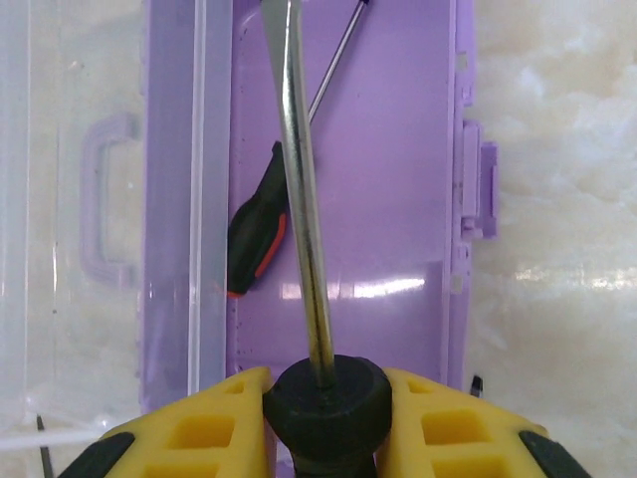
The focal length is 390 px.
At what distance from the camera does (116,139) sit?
0.30m

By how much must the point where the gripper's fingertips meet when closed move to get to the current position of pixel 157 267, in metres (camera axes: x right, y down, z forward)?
(-0.083, -0.023, 0.107)

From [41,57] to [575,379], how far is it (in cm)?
45.7

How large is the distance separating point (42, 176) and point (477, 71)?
352 millimetres

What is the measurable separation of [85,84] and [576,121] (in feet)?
1.14

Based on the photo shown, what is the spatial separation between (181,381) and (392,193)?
0.16m

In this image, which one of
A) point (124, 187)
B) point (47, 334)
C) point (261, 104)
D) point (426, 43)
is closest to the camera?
point (426, 43)

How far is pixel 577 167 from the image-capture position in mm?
186

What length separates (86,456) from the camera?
0.06 metres

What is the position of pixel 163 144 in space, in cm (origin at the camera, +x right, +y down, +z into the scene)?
(-8.0, -5.1, 20.2)

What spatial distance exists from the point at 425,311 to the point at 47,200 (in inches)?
12.80

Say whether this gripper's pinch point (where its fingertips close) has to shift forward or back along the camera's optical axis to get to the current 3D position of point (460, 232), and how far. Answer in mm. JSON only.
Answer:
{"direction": "forward", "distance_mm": 45}

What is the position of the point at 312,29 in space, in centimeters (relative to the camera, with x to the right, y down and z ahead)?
(-0.4, -13.0, 23.7)

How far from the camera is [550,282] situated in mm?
191

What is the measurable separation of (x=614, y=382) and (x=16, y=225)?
45.4cm

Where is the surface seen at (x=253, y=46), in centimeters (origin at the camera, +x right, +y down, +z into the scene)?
(-4.3, -12.9, 25.4)

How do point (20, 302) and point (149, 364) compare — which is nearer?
point (149, 364)

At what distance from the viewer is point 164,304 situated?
20.5 centimetres

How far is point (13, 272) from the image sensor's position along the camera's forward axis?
0.35m

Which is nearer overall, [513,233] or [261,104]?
[513,233]

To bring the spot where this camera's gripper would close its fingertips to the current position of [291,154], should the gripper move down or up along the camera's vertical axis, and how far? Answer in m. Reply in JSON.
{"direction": "up", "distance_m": 0.050}

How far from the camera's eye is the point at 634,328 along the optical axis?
17.8 cm

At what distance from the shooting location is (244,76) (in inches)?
10.13

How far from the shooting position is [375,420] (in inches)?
2.86

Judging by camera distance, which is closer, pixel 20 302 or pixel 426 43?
pixel 426 43

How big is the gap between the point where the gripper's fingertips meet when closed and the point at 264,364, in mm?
166

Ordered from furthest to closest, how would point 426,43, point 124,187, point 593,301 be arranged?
point 124,187
point 426,43
point 593,301
